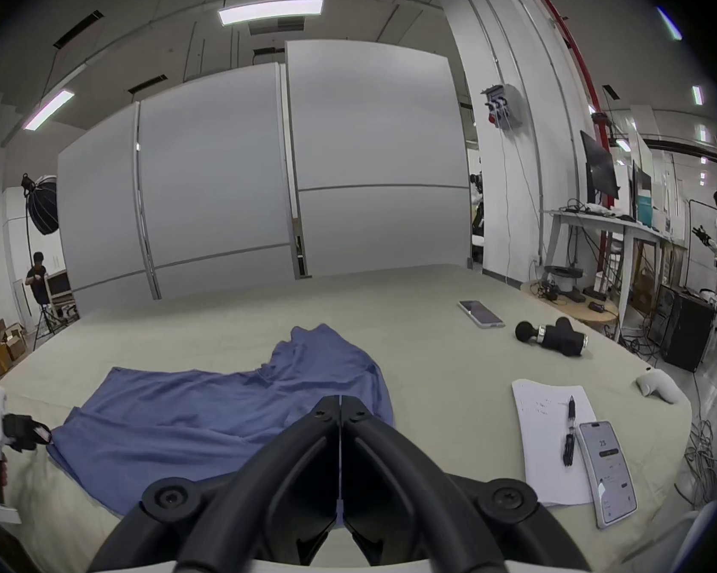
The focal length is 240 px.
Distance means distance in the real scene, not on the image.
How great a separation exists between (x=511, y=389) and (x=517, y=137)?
2198mm

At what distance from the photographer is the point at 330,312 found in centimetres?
66.4

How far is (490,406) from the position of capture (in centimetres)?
30.2

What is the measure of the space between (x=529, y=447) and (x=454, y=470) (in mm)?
103

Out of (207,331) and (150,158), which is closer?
(207,331)

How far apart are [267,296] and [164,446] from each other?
2.159 ft

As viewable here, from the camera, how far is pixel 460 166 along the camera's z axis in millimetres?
1495

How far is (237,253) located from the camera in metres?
1.324

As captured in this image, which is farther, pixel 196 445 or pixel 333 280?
pixel 333 280

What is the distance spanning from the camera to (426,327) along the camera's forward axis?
0.550 m

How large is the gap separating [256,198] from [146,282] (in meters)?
0.940

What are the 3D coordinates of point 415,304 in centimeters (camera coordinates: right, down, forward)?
(16.4, 5.1, 69.0)

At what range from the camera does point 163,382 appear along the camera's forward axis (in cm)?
33.9

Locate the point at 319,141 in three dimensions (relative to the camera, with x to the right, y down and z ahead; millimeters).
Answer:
(-211, -852, 1256)

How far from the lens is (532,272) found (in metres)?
1.737

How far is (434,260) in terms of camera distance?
161.8cm

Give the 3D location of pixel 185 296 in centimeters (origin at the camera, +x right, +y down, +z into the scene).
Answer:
(-80.2, 3.8, 94.2)

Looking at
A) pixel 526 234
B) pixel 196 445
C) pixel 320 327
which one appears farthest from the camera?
pixel 526 234

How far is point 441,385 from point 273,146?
4.720 ft

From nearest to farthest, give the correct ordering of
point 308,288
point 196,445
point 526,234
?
1. point 196,445
2. point 308,288
3. point 526,234

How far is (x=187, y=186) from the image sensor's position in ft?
3.735

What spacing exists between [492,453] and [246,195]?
1504 mm

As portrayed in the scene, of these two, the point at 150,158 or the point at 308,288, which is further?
the point at 150,158
